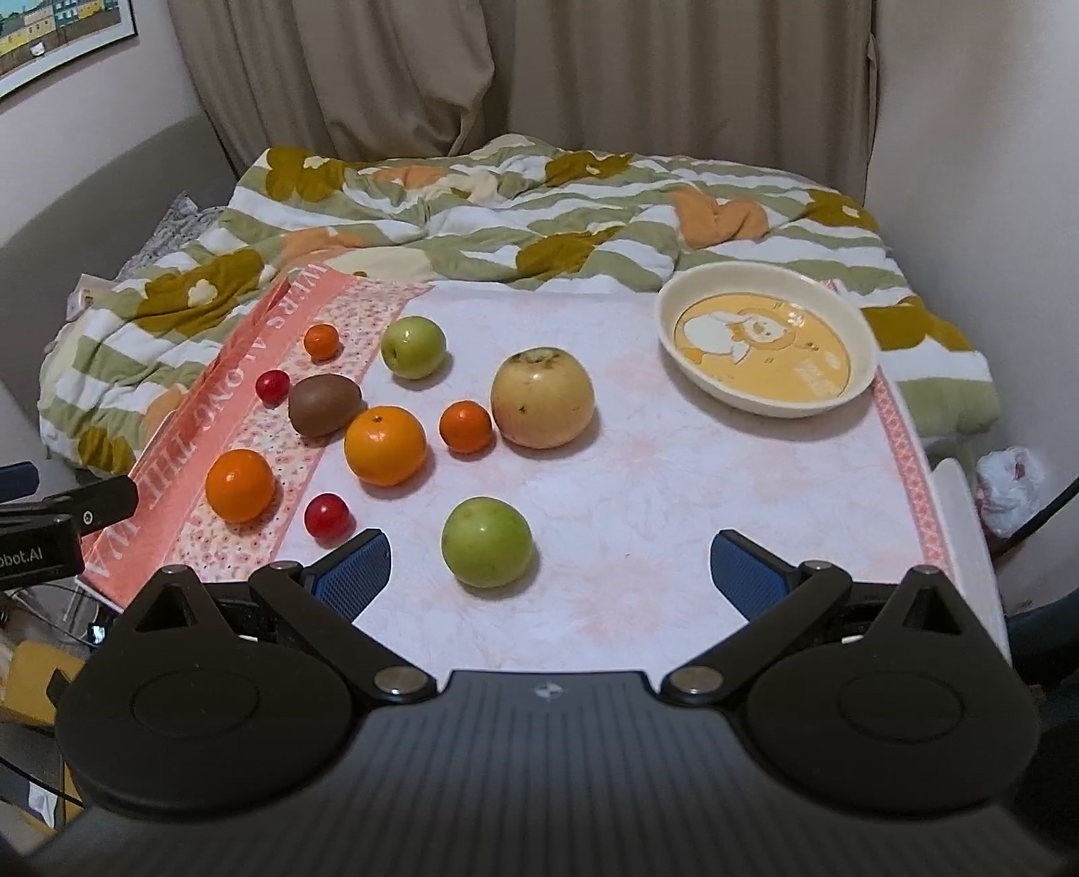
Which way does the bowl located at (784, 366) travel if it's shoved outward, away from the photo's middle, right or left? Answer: Right.
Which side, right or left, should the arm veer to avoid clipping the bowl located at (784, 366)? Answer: Left.
